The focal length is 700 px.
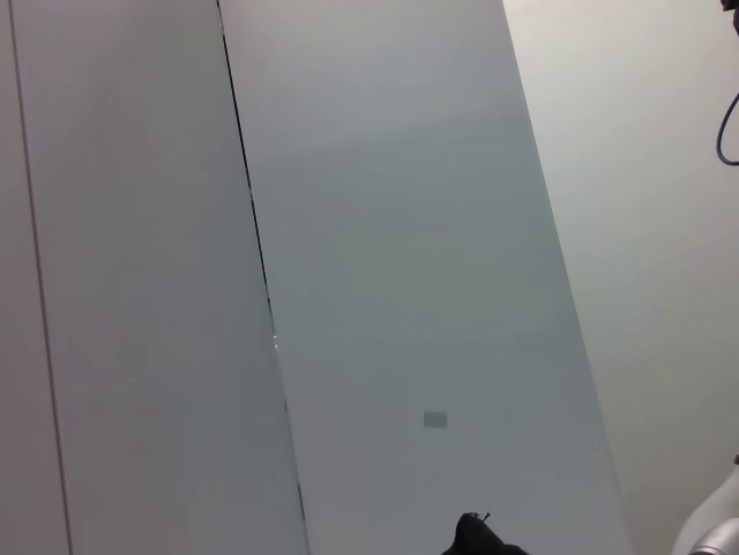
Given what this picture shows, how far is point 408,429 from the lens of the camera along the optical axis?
877 millimetres

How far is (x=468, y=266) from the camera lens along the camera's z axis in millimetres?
893

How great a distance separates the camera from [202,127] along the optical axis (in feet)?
2.900

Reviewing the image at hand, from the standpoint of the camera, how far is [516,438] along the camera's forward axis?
85.4cm

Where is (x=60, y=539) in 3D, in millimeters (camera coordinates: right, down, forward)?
(-225, 193, 530)

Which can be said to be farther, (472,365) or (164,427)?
(472,365)

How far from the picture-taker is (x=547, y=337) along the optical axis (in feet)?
2.840

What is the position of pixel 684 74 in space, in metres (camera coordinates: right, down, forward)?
(0.694, -0.445, 1.532)

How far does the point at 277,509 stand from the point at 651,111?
1.203 metres

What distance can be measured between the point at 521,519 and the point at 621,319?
81.1 centimetres

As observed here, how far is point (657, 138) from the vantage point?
153.7cm

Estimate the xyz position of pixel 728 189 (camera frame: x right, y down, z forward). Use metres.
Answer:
(0.768, -0.193, 1.491)

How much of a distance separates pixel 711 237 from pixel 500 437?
35.27 inches

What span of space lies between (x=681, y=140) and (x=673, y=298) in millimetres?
341

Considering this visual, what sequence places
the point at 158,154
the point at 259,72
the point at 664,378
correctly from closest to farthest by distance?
the point at 158,154
the point at 259,72
the point at 664,378

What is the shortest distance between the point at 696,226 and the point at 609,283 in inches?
8.37

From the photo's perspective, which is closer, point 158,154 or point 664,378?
point 158,154

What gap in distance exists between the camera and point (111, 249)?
2.162 ft

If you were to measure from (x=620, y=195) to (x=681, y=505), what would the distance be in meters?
0.662

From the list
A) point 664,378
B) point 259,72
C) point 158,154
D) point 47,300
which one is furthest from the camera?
point 664,378

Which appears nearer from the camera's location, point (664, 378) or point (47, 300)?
point (47, 300)

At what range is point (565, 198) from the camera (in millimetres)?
1584

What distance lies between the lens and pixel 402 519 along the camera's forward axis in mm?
862
